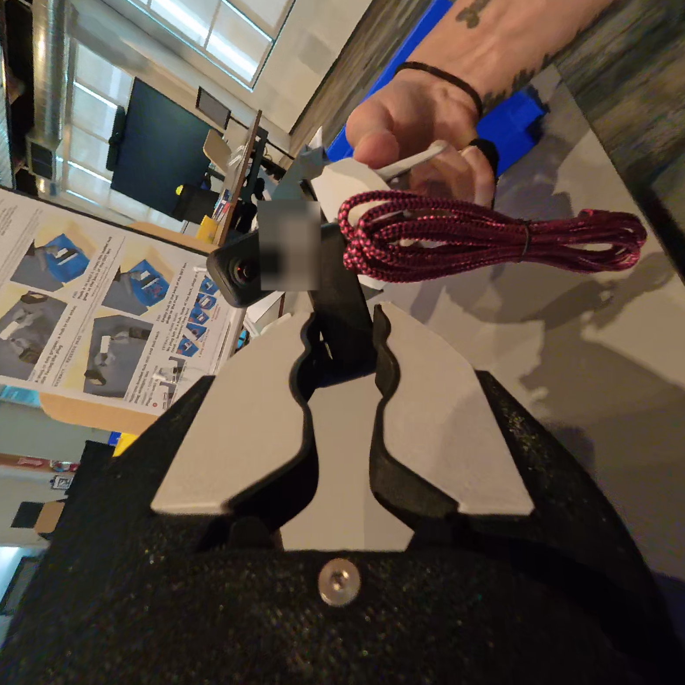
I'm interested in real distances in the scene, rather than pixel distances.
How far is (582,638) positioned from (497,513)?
0.019m

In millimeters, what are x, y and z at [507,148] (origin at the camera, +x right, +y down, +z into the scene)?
(158, -186, 334)

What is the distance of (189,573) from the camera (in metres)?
0.050

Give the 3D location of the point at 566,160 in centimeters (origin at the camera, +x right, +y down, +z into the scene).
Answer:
(19.7, -16.0, 30.5)

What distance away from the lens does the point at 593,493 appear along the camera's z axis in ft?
0.213

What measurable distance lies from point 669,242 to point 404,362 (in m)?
0.453

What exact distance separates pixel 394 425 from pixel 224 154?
3358mm

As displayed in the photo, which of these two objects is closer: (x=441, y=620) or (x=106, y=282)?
(x=441, y=620)

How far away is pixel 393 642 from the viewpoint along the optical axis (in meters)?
0.044

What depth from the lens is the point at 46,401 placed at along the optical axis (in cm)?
49.1

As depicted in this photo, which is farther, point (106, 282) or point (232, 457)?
point (106, 282)

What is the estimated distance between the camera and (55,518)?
13.467 feet

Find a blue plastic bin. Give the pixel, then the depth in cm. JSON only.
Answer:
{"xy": [511, 122], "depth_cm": 31.3}

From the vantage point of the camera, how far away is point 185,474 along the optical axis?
0.068 meters

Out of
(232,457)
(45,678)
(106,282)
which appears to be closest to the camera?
(45,678)

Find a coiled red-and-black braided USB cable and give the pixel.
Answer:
(493, 245)

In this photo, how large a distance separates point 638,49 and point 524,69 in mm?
1482

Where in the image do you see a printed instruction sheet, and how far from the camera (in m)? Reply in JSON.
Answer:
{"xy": [62, 290], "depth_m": 0.534}

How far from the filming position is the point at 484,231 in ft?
0.414

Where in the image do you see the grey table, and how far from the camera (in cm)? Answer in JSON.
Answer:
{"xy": [561, 395], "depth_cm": 24.6}

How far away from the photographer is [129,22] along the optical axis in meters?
4.266
